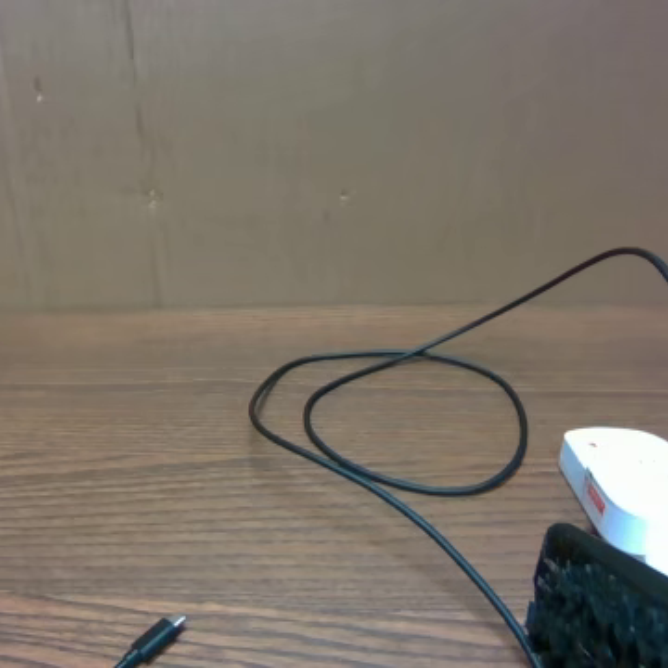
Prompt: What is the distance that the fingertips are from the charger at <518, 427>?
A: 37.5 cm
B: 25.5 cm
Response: A: 37.5 cm

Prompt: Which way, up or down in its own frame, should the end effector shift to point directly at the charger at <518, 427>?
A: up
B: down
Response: B: down

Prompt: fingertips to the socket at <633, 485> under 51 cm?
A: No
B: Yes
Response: B: Yes

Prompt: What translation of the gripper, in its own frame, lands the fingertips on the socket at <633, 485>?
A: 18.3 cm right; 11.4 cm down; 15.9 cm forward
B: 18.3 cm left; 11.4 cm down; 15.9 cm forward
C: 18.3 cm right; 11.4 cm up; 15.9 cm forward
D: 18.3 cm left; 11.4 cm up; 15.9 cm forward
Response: A: 18.3 cm right; 11.4 cm down; 15.9 cm forward

